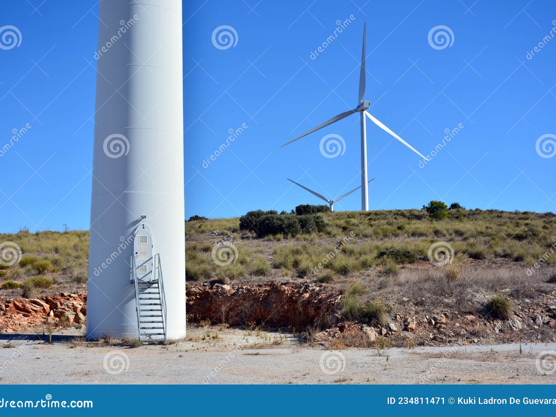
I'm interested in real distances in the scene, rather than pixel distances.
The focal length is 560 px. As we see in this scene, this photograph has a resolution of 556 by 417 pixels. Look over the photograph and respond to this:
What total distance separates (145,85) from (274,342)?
9414 millimetres

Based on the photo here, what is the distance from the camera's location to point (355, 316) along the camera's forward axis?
1834 centimetres

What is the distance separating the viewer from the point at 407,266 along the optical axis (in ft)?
87.3

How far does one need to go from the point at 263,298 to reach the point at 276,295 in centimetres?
66

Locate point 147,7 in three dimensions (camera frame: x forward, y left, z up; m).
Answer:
(18.98, 4.44, 6.81)

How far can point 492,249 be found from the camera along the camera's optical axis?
29.1m

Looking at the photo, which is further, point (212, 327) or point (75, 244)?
point (75, 244)

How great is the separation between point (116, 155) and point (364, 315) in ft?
31.7

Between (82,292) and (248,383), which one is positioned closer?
(248,383)

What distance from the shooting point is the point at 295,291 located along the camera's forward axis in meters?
23.2

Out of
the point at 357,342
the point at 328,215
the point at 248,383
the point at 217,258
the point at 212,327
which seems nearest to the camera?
the point at 248,383

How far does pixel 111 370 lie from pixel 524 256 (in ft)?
72.2

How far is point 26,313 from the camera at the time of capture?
906 inches

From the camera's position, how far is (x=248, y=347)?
16.8 metres

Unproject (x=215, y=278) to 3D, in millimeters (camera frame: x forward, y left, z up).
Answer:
(26770, 3003, -3333)

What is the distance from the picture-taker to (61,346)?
16.7 metres

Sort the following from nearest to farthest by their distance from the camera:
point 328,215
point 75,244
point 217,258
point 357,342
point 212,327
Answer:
point 357,342
point 212,327
point 217,258
point 75,244
point 328,215

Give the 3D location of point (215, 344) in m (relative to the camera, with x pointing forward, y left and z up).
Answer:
(17.71, 1.99, -4.32)

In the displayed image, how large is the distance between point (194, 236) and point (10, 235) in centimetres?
1671

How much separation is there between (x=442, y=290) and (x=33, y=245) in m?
28.4

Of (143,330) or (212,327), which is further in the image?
(212,327)

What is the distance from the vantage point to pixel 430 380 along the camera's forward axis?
1018 cm

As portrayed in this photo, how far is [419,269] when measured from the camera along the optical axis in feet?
81.1
